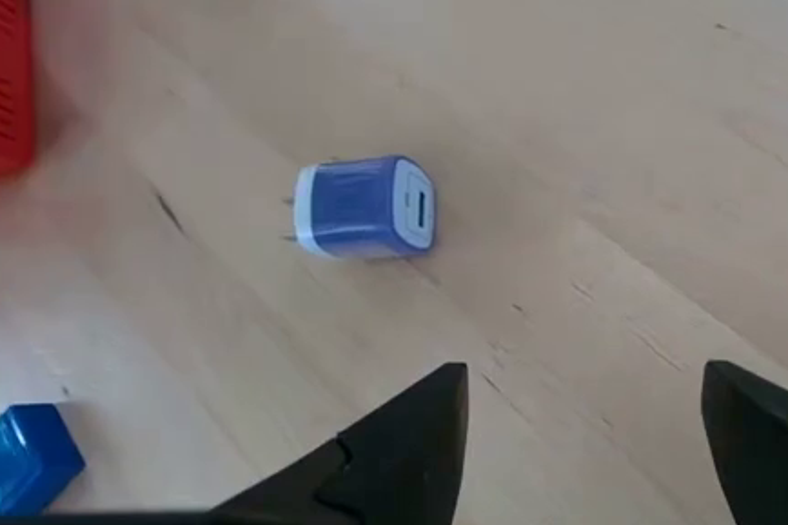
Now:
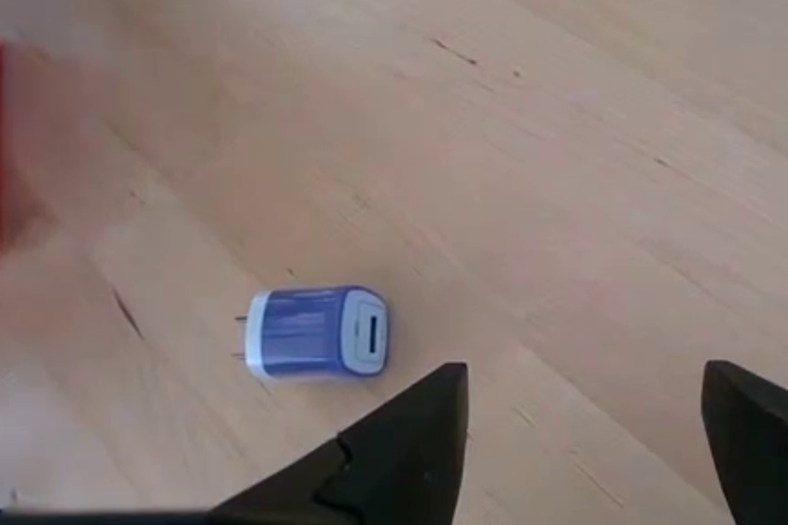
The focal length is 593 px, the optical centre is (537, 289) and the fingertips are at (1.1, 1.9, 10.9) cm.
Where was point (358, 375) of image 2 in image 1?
[409, 248]
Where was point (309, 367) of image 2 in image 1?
[361, 237]
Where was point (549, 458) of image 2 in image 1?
[607, 329]
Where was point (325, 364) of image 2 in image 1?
[377, 233]
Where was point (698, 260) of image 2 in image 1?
[766, 126]
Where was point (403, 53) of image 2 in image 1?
out of view
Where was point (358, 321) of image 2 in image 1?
[408, 192]
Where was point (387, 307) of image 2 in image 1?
[434, 187]
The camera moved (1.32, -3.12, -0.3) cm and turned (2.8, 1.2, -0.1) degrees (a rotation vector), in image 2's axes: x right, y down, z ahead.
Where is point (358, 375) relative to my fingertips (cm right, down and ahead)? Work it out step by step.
Match in image 1: (409, 248)
Lens distortion: small
With the camera's turn undone = (409, 248) rotated by (-2.8, -1.2, 0.1) degrees = (396, 277)
Parallax in y = 277 - 375 = -98 px
Pixels from centre = 277 - 289 = -12 px
Depth = (focal length · move down - pixels from centre · move ahead) / parallax = (593 · (-3.12) - (-12) · (-0.3)) / (-98) = (-1850.16 - 3.6) / (-98) = -1853.76 / (-98) = 18.9 cm
Right of the camera = (x - centre x) · depth / focal length = (358 - 537) · 18.9 / 593 = -5.7 cm
Down from the camera = (y - centre y) · depth / focal length = (375 - 289) · 18.9 / 593 = 2.7 cm
From the fingertips = (right, down, depth) - fingertips = (-5.7, 2.7, 18.9) - (1.1, 1.9, 10.9) = (-6.8, 0.8, 8.0) cm
If I closed now, would that point be between the fingertips? no
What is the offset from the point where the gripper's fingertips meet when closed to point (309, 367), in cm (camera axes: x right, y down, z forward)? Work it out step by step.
Match in image 1: (361, 237)
Lens distortion: small
With the camera's turn undone = (361, 237) rotated by (-2.8, -1.2, 0.1) degrees = (348, 266)
Parallax in y = 266 - 367 = -101 px
Pixels from centre = 266 - 289 = -23 px
Depth = (focal length · move down - pixels from centre · move ahead) / parallax = (593 · (-3.12) - (-23) · (-0.3)) / (-101) = (-1850.16 - 6.9) / (-101) = -1857.06 / (-101) = 18.4 cm
Right of the camera = (x - centre x) · depth / focal length = (309 - 537) · 18.4 / 593 = -7.1 cm
Down from the camera = (y - centre y) · depth / focal length = (367 - 289) · 18.4 / 593 = 2.4 cm
From the fingertips = (right, down, depth) - fingertips = (-7.1, 2.4, 18.4) - (1.1, 1.9, 10.9) = (-8.2, 0.5, 7.5) cm
If I closed now, would that point be between the fingertips? no
